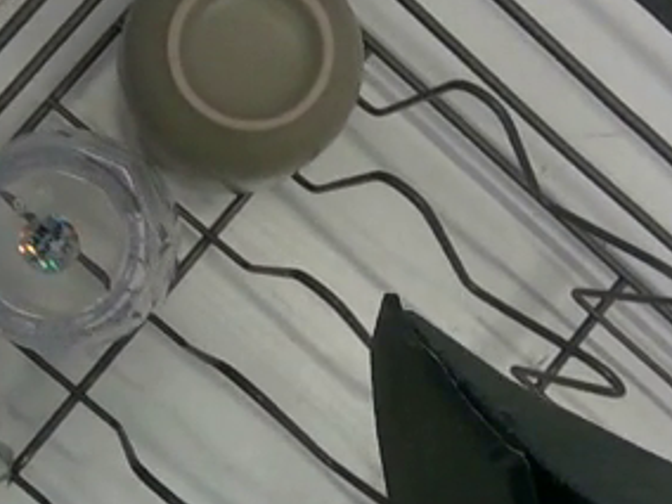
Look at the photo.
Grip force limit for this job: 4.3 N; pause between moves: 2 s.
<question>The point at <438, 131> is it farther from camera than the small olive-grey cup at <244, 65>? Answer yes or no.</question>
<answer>Yes.</answer>
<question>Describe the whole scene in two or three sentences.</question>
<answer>A dark wire rack stands over a pale surface, with a round olive-grey dish turned upside down on it and a clear glass-like vessel beside it. A shiny, multicoloured round spot shows in the middle of the clear vessel. A dark, pointed gripper part reaches in from the lower right.</answer>
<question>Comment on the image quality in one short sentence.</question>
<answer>The image is slightly soft and grainy, but the main objects are easy to make out.</answer>
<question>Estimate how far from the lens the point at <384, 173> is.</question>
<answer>Approximately 30.7 centimetres.</answer>
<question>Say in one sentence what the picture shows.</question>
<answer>The picture shows an upside-down olive-grey dish and a clear vessel on a dark wire rack, with part of a dark gripper in view.</answer>
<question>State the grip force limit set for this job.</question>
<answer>4.3 N</answer>
